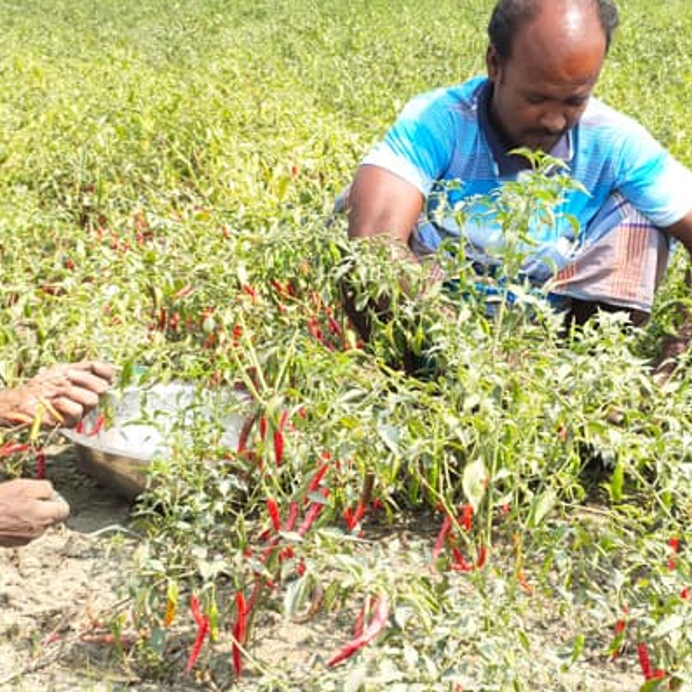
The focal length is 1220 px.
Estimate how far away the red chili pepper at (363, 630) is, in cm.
204.1
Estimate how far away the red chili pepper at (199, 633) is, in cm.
237.9
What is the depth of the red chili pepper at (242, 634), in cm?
231.4
